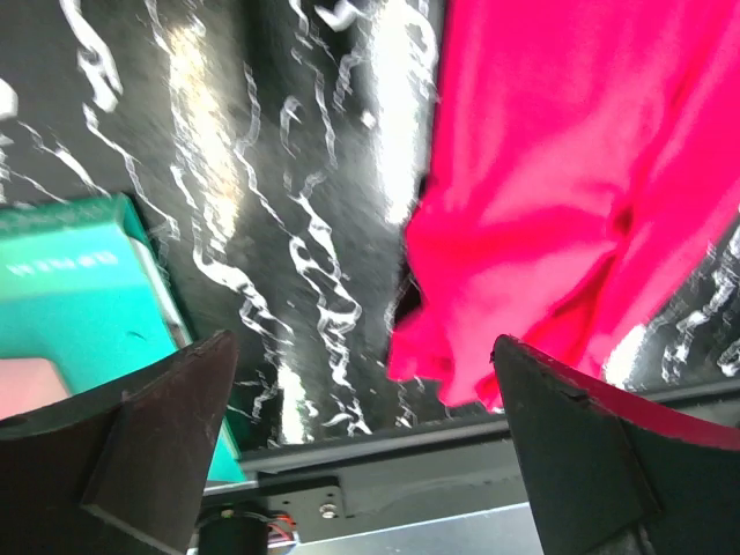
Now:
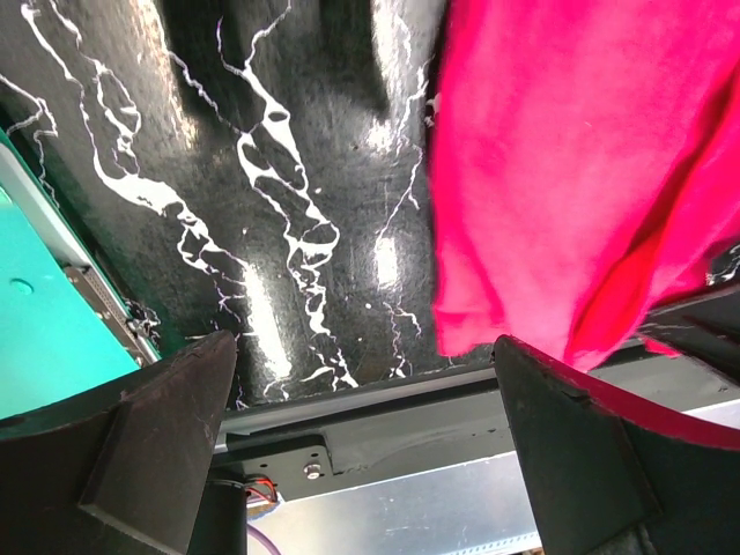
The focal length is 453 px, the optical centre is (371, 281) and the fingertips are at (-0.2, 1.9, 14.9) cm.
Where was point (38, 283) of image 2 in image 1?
[149, 337]
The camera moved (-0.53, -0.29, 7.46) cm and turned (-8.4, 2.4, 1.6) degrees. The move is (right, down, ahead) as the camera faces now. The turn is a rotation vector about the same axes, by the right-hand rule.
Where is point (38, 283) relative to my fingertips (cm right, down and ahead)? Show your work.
In image 1: (149, 337)
Lens distortion: small
Without the rotation = (149, 337) rotated by (8.4, -2.4, -1.6) degrees = (128, 277)
Parallax in x = 128 − 38 = 90 px
Pixels from centre = 128 − 371 = -243 px
Depth = (focal length × move right − pixels from centre × move ahead) / parallax = (453 × (-0.53) − (-243) × 7.46) / 90 = (-240.09 − (-1812.78)) / 90 = 1572.69 / 90 = 17.5 cm
Right of the camera ≈ -13.1 cm
Down from the camera ≈ 0.1 cm
From the fingertips = (right, down, depth) − fingertips = (-13.1, 0.1, 17.5) − (-0.2, 1.9, 14.9) = (-12.9, -1.8, 2.6) cm
Between the fingers? no
